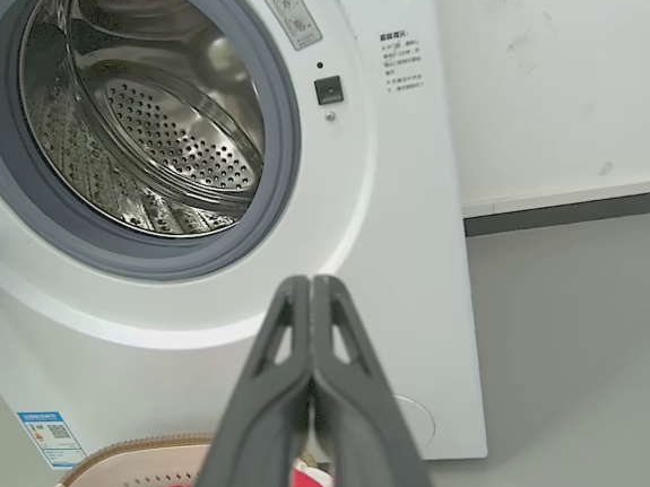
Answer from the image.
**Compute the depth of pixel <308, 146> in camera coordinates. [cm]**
About 51.1 centimeters from the camera.

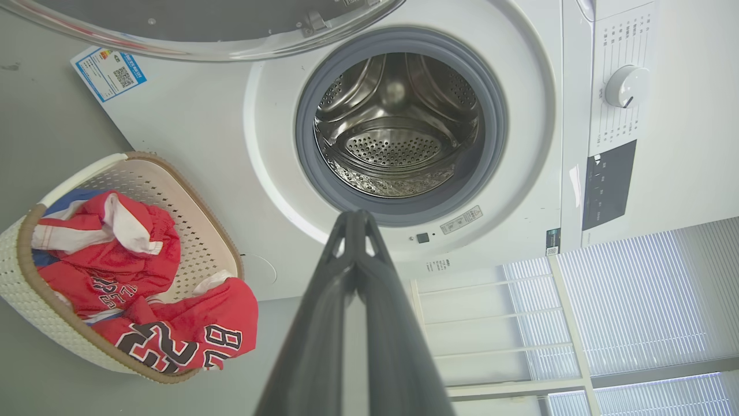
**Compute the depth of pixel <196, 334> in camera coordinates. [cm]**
About 37.5 centimeters from the camera.

